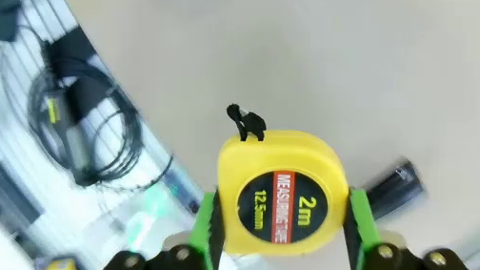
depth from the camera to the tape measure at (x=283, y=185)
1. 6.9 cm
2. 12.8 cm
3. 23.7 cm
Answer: 2
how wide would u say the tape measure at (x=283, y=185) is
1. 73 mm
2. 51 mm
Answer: 2
